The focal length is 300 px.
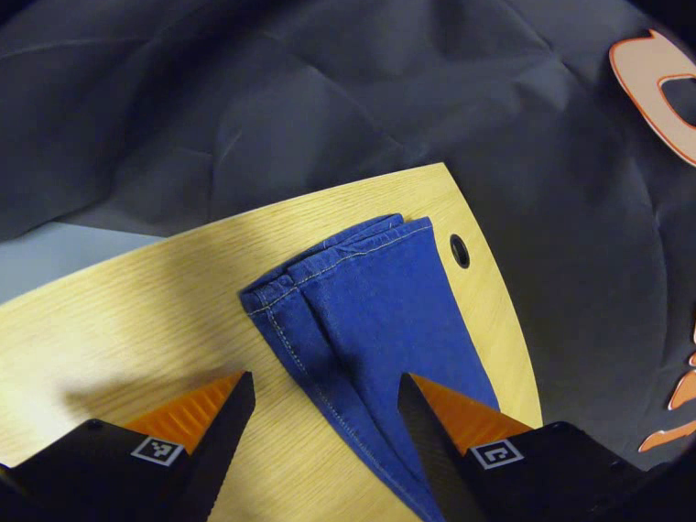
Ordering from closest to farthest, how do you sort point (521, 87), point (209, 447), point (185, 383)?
point (209, 447) → point (185, 383) → point (521, 87)

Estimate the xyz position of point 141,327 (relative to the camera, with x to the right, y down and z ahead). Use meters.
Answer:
(-0.111, 0.042, 0.127)

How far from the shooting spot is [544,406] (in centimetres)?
45.1

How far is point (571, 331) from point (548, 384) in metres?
0.149

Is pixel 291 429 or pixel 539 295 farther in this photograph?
pixel 539 295

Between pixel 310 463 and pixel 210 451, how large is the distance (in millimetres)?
126

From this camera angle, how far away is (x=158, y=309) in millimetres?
138

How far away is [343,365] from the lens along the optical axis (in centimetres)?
19.8

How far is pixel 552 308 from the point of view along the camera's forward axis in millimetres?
415

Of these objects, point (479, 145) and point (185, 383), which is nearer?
point (185, 383)

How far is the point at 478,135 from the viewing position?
1.286 feet

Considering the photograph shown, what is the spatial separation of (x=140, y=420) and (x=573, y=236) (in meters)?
0.528

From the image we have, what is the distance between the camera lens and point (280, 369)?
0.581 feet

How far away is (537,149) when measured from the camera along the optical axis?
0.345 meters

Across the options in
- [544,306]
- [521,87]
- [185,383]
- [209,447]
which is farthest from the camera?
[544,306]

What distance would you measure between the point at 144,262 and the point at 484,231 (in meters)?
0.477

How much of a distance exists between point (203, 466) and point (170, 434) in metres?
0.019

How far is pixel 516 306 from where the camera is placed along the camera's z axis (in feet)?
1.512

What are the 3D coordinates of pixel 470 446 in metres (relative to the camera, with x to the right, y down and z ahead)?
(0.042, 0.070, 0.073)

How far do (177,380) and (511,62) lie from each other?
1.809ft

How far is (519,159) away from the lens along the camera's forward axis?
0.370 meters

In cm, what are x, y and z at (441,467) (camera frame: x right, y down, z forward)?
(3.5, 8.3, 7.5)
